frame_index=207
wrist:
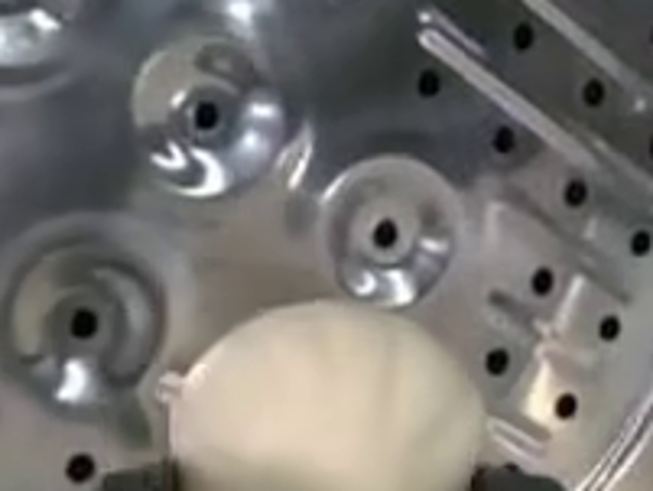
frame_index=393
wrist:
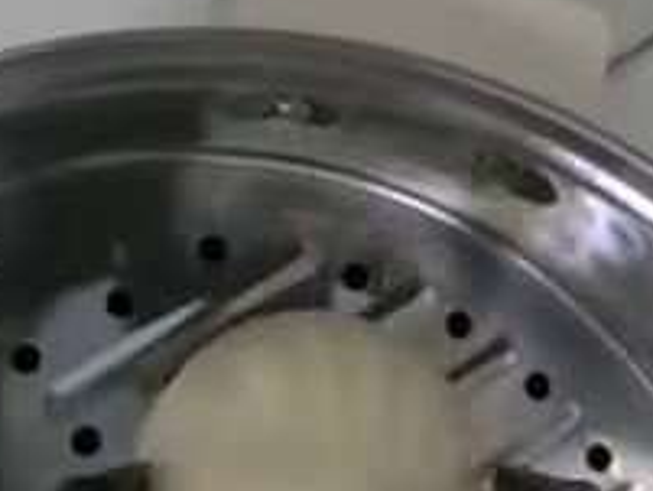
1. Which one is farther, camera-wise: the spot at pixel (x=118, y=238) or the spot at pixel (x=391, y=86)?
spot at pixel (x=118, y=238)
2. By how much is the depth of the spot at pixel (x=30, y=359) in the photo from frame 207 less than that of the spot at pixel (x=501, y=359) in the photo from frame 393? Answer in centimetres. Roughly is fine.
4
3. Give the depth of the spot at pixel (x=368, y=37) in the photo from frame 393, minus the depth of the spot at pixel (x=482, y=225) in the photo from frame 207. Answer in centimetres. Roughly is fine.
-4
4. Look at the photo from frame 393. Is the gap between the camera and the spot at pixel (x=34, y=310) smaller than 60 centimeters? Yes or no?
yes
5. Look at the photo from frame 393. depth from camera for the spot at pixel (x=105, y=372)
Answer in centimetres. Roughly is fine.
24
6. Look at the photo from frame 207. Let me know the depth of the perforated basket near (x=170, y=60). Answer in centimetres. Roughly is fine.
23
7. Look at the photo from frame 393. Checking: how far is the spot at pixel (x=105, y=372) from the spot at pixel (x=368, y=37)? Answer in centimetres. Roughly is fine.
10
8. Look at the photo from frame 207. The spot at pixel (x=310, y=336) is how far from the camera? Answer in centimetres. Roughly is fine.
24
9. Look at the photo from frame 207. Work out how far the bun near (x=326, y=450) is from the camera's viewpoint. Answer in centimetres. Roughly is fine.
23
